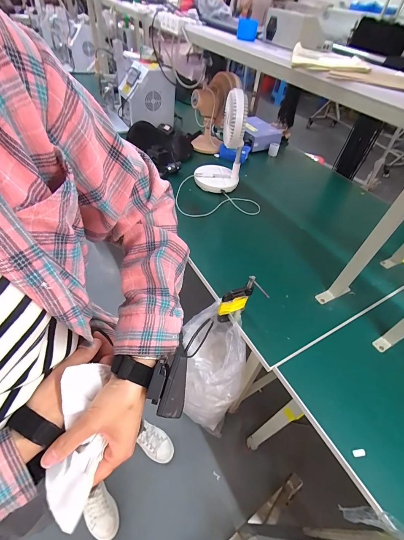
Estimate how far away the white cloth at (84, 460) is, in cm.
28.1
